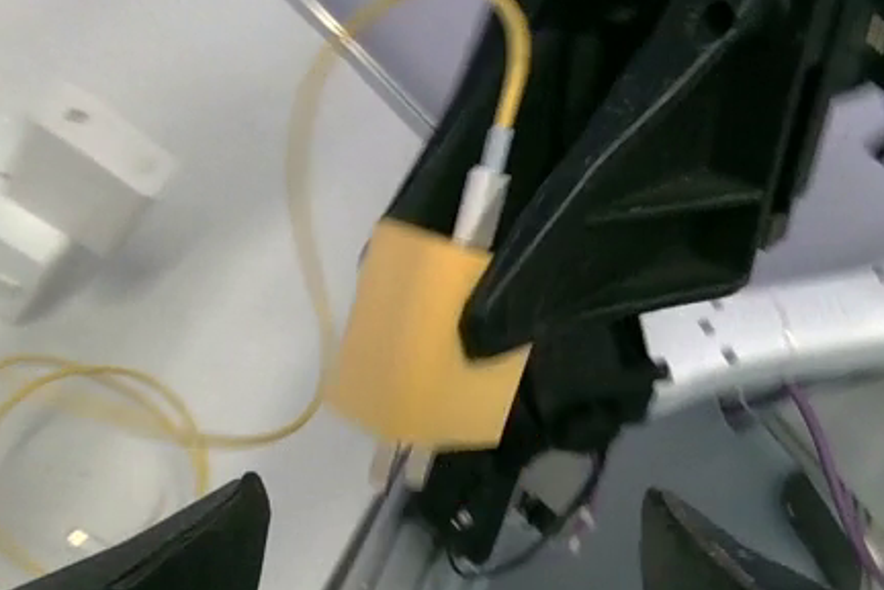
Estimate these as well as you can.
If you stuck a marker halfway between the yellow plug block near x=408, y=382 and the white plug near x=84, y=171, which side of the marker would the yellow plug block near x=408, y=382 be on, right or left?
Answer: Right
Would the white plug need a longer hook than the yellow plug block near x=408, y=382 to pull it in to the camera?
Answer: Yes
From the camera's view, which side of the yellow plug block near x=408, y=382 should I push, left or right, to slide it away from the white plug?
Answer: Left
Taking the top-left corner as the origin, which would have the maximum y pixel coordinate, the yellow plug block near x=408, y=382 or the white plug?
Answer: The yellow plug block
